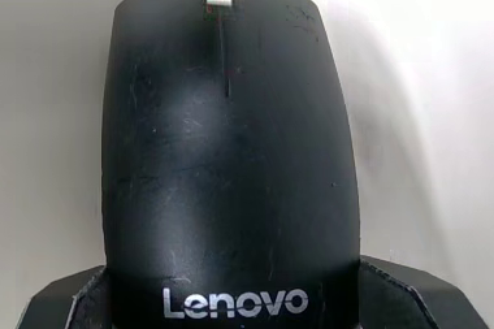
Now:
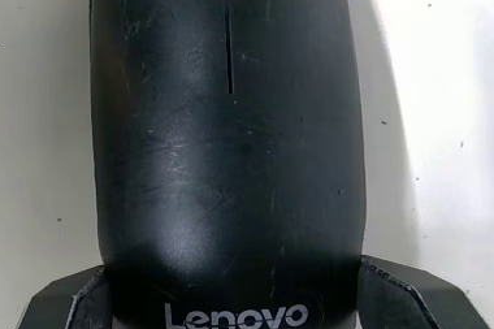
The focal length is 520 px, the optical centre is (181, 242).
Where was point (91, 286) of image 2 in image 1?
on the gripper
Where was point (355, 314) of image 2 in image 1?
on the gripper
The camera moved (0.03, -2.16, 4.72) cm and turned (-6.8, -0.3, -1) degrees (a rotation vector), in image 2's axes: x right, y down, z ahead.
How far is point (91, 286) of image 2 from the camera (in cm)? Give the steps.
Match in image 1: it moves with the camera, so can't triangulate
Estimated depth ~ 8.4 cm
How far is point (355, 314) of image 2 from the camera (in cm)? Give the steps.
Match in image 1: it moves with the camera, so can't triangulate
Estimated depth ~ 10.0 cm
